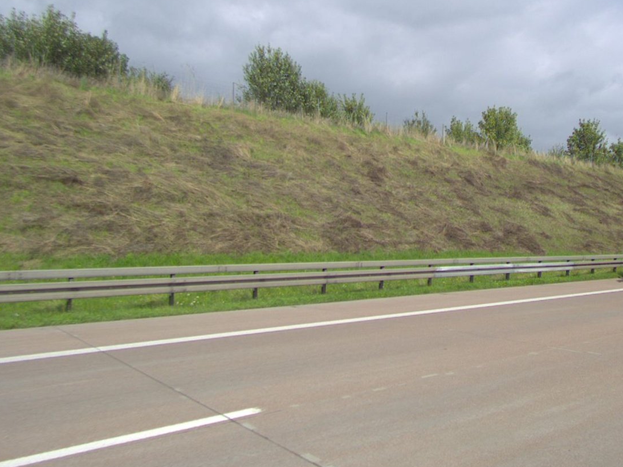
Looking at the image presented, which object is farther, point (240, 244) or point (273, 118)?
point (273, 118)

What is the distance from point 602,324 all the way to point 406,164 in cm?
2198

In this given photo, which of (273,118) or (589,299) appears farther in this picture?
(273,118)

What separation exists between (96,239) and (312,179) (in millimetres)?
10518

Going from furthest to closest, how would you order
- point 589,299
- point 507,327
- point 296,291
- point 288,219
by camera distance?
point 288,219 > point 296,291 > point 589,299 > point 507,327

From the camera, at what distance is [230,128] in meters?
26.4

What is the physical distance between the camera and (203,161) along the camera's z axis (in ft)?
74.7

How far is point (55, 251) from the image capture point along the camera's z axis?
1547 cm

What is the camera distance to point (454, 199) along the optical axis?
95.7 ft

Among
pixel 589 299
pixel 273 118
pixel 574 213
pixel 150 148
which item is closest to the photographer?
pixel 589 299

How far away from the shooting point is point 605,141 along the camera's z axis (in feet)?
185

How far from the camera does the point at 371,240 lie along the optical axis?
71.6ft

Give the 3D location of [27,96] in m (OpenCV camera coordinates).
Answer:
(-10.29, -4.85, 22.26)

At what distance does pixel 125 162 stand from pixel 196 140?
416 centimetres

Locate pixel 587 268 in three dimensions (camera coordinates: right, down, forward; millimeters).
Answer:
(11764, 1447, 22861)

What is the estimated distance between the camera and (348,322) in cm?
1023

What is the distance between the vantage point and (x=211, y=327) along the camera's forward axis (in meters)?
9.75

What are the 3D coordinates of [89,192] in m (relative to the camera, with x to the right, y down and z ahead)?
(-6.66, -1.20, 18.22)

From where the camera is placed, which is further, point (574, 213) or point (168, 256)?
point (574, 213)

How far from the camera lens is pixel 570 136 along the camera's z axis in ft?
190

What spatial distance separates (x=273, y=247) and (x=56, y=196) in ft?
21.3

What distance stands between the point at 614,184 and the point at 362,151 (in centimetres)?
2874

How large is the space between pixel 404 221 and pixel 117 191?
38.5 feet
